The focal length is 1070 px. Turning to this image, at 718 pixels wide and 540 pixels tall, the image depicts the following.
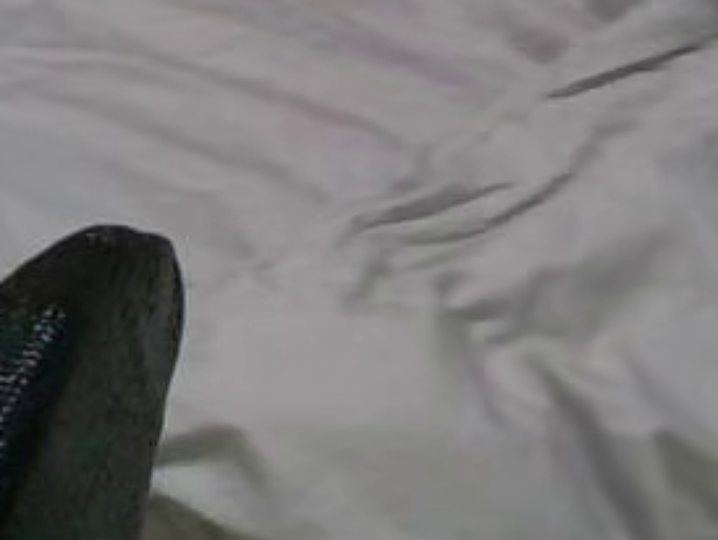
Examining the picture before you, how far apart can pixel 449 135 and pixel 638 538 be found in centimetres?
27.4

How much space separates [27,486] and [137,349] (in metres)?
0.027

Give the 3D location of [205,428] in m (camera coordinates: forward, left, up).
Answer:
(0.381, 0.054, -0.055)

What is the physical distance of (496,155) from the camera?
1.737 feet

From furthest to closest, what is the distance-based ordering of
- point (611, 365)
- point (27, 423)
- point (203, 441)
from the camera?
1. point (611, 365)
2. point (203, 441)
3. point (27, 423)

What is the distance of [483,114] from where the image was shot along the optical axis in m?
0.580

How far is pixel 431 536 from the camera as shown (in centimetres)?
38.4

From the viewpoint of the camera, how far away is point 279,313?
422mm

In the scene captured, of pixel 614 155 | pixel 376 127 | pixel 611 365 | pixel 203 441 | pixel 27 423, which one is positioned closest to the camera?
pixel 27 423

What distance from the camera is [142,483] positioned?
0.096 meters

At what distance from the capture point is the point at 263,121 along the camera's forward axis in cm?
62.5

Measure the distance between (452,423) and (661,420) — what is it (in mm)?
97

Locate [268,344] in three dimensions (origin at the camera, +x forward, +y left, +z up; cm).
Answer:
(40.6, 3.4, -2.8)

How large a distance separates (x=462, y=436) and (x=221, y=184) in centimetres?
23.7

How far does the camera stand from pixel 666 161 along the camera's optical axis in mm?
513

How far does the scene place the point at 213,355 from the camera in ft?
1.330

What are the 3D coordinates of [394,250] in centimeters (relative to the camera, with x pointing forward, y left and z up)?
(46.6, -1.6, 0.9)

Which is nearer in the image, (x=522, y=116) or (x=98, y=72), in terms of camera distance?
(x=522, y=116)

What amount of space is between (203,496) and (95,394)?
1.009 ft

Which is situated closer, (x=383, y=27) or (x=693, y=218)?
(x=693, y=218)

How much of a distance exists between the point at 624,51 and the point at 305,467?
33.8 cm

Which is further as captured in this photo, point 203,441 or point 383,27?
point 383,27

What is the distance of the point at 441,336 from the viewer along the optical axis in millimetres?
421
